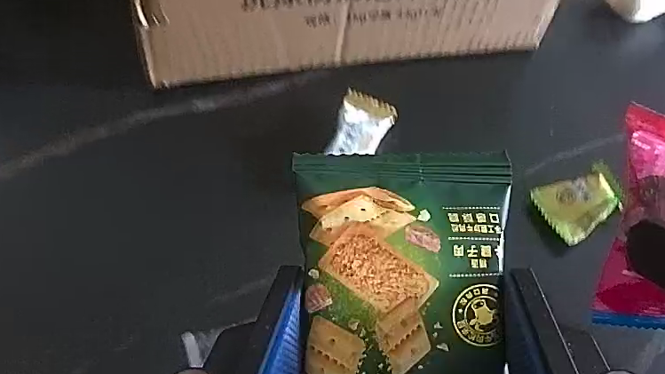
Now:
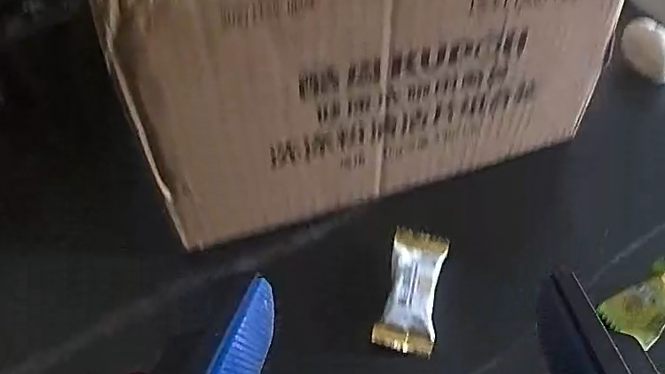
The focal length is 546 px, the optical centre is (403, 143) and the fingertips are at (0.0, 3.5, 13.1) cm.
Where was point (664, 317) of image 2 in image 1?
[596, 215]
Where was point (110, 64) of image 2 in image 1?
out of view
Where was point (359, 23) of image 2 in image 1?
out of view
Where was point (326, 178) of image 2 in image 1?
[291, 30]
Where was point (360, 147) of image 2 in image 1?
[326, 4]
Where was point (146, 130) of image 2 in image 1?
out of view
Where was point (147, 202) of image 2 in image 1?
[124, 47]
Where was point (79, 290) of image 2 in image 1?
[45, 114]
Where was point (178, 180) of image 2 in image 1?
[155, 6]
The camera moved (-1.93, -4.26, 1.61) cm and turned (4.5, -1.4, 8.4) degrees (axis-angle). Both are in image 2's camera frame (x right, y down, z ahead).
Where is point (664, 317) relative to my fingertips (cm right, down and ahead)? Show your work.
Match in image 1: (596, 215)
Lens distortion: too large to triangulate
Depth ≈ 22.7 cm
Right of the camera ≈ 12.3 cm
Down from the camera ≈ 8.2 cm
Offset = (right, down, depth) - fingertips = (12.3, 8.2, 22.7) - (0.0, 3.5, 13.1) = (12.3, 4.7, 9.6) cm
Between the fingers? no
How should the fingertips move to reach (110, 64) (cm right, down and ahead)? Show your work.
Match in image 1: out of view, so can't triangulate
Depth ≈ 16.7 cm
Right of the camera ≈ -10.1 cm
Down from the camera ≈ -2.7 cm
Offset = (right, down, depth) - fingertips = (-10.1, -2.7, 16.7) - (0.0, 3.5, 13.1) = (-10.1, -6.2, 3.6) cm
Between the fingers? no
